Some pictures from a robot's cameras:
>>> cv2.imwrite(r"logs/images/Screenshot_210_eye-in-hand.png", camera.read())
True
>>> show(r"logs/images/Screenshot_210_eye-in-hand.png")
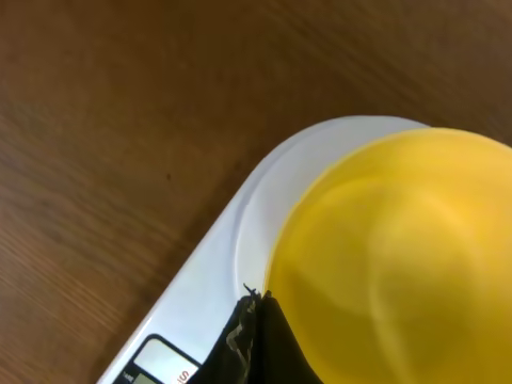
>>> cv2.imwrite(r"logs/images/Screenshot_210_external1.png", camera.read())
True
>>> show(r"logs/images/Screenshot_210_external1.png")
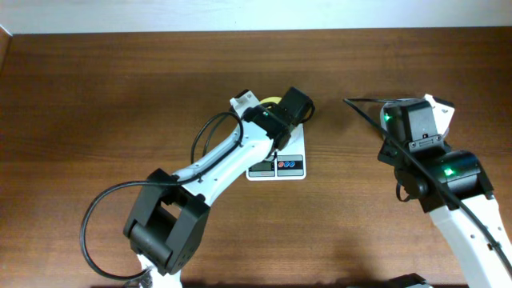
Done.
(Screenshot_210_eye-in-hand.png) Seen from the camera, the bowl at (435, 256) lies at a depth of fifteen centimetres.
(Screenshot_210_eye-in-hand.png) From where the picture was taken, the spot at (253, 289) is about fifteen centimetres away.
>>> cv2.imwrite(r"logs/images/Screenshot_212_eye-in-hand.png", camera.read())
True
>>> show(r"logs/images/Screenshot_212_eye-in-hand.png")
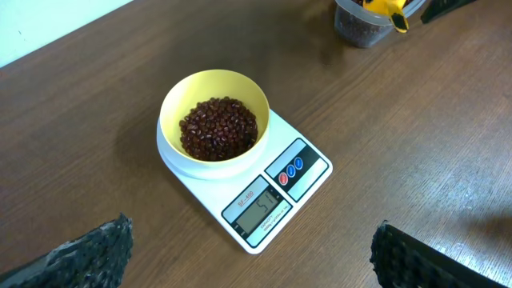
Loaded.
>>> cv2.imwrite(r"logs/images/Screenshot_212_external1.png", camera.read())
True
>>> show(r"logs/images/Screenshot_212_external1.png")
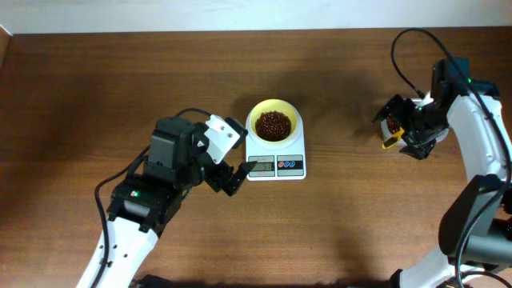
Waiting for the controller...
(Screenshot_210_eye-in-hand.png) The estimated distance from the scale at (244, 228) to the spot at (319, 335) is six centimetres.
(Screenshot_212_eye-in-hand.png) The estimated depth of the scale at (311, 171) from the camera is thirty-three centimetres.
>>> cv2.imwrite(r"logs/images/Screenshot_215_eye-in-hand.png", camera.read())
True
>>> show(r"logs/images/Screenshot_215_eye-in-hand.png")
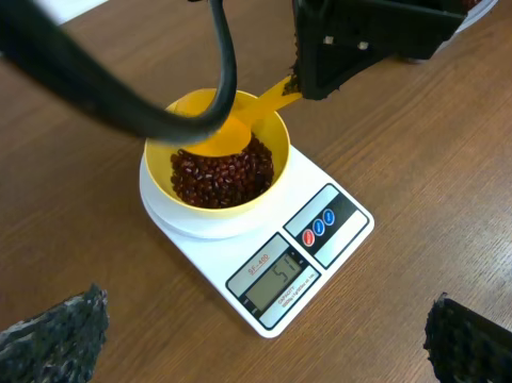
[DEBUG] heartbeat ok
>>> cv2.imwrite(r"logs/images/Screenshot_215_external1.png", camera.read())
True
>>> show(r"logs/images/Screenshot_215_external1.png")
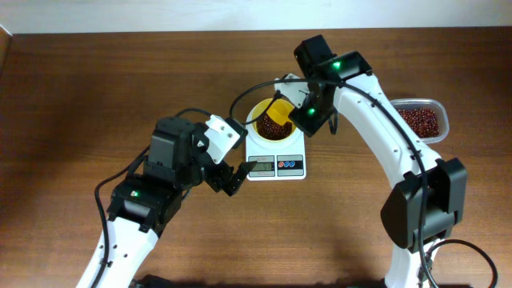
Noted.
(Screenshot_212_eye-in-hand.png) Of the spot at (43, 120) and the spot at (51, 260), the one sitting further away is the spot at (43, 120).
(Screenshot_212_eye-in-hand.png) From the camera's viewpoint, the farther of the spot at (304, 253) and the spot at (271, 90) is the spot at (271, 90).
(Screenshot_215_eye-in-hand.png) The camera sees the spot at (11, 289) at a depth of thirty-two centimetres.
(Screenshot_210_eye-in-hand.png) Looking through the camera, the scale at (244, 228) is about sixteen centimetres away.
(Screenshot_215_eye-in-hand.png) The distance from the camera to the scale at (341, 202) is thirty-three centimetres.
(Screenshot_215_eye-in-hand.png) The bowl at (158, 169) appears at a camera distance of thirty centimetres.
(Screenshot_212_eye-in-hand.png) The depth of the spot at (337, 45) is forty-five centimetres.
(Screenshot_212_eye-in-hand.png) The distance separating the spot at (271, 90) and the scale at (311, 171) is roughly fifteen centimetres.
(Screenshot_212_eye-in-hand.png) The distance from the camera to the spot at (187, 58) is forty-three centimetres.
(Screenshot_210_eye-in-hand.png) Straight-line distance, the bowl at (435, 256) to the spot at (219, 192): eleven centimetres.
